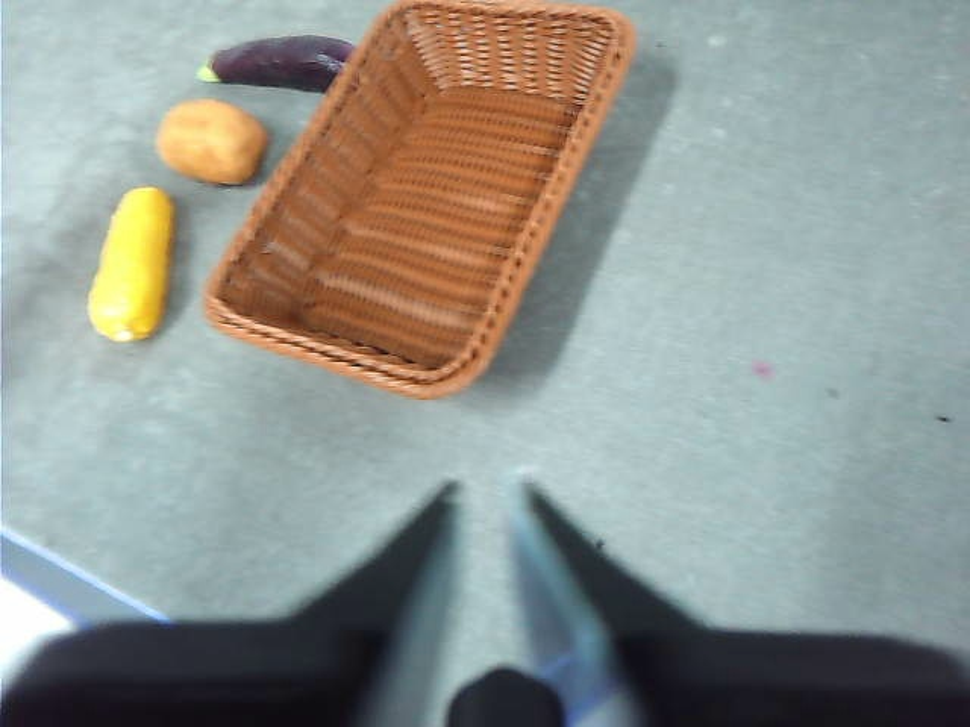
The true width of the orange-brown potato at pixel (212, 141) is 8 cm.
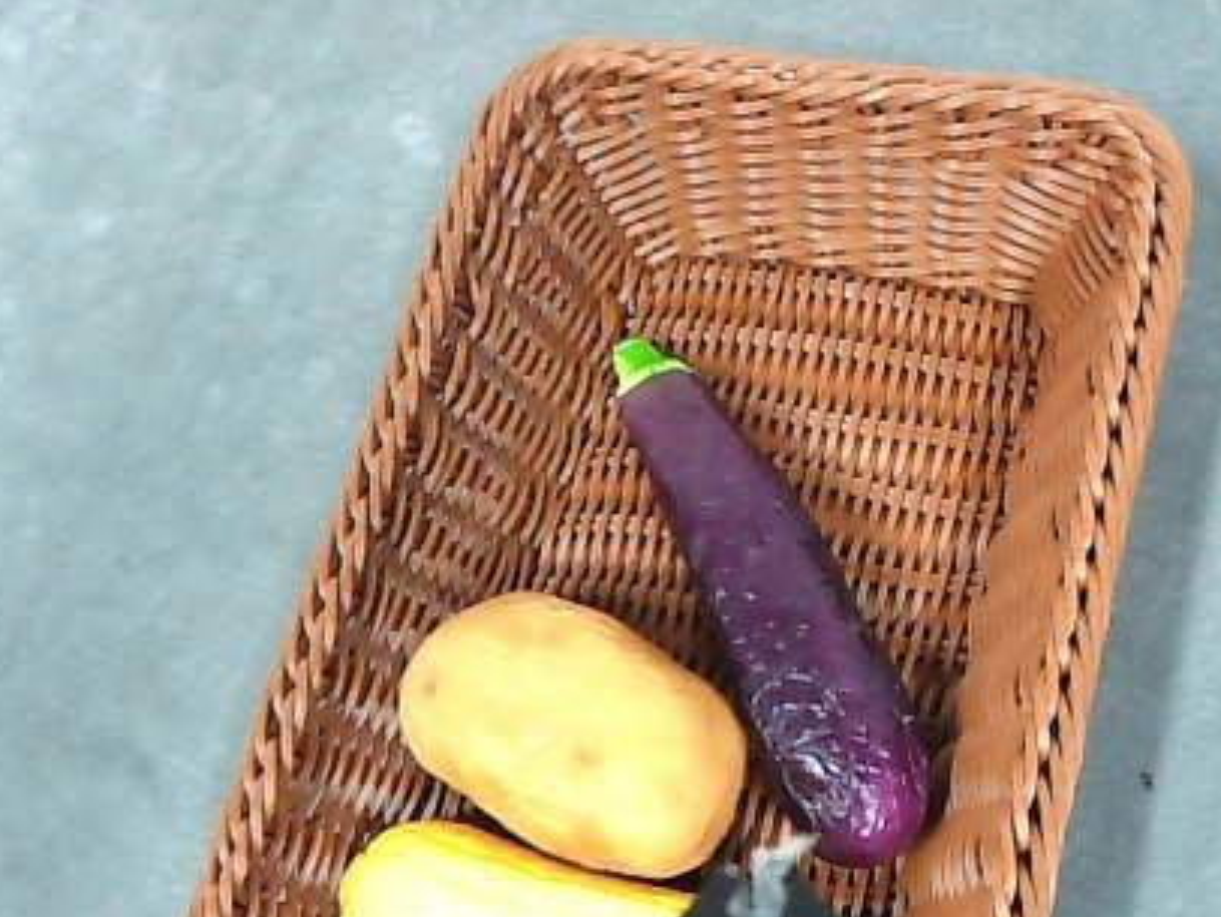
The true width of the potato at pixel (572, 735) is 6 cm.
